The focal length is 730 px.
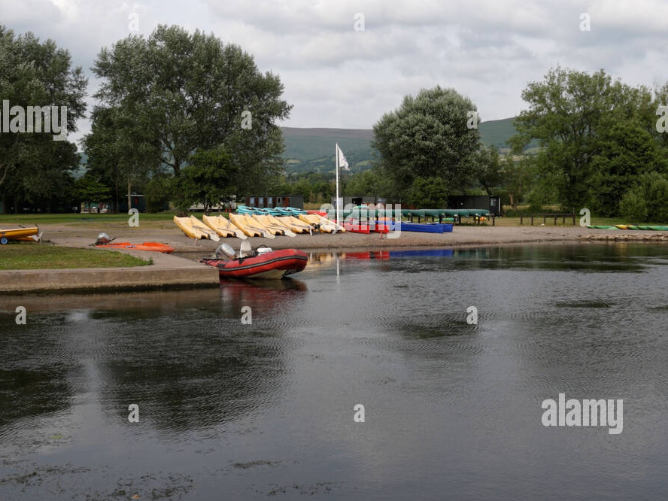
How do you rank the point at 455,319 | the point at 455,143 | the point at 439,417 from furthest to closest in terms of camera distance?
the point at 455,143 > the point at 455,319 > the point at 439,417

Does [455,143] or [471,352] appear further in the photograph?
[455,143]

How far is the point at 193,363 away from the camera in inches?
514

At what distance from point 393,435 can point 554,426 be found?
2.09 m

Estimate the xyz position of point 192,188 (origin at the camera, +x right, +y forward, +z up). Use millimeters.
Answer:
(-10709, 55478, 4692)

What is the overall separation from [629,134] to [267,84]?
3483 centimetres

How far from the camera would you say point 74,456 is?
8115mm

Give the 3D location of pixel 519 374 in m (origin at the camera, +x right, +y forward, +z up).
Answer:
(3.12, 12.12, -2.08)

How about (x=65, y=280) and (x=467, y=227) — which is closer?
(x=65, y=280)

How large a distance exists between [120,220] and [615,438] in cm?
6248

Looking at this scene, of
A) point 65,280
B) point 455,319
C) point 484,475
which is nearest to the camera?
point 484,475

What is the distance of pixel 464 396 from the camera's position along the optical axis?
1062cm

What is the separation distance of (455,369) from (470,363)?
0.61 m

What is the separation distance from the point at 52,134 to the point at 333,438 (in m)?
67.1

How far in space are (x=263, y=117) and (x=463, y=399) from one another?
187 ft

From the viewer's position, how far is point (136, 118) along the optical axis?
59.9 m

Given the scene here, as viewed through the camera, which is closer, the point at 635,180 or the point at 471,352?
the point at 471,352

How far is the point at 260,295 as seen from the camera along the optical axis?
22.9 metres

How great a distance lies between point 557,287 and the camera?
24407 millimetres

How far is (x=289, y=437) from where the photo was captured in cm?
872

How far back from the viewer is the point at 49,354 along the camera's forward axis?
1386 centimetres

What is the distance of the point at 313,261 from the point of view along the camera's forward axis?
3546 centimetres

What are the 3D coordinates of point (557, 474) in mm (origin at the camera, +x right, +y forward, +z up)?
(2301, 7388, -2301)
